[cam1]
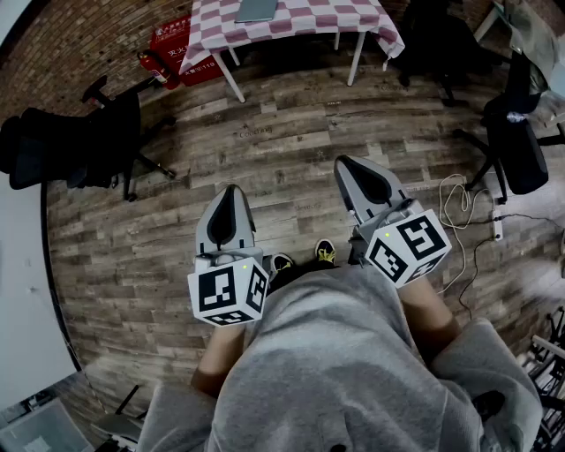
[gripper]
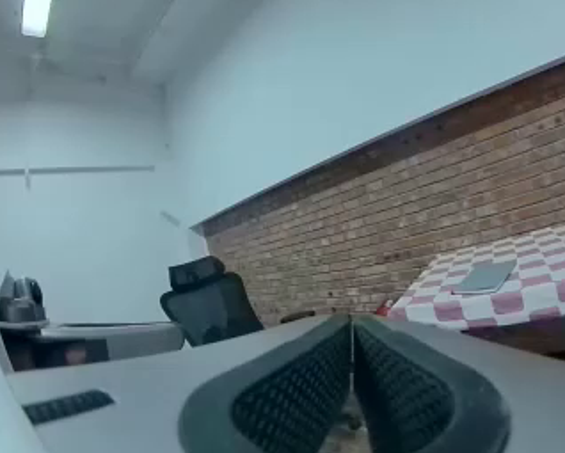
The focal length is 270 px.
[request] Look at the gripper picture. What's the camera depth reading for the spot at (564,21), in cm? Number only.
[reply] 48.3
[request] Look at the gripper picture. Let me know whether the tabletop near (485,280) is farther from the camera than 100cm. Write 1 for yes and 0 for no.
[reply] 0
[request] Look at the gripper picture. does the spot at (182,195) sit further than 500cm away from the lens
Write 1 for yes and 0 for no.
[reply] 0
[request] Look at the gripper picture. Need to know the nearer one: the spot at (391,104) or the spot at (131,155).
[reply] spot at (391,104)
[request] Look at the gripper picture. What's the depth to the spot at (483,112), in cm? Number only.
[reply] 92.2
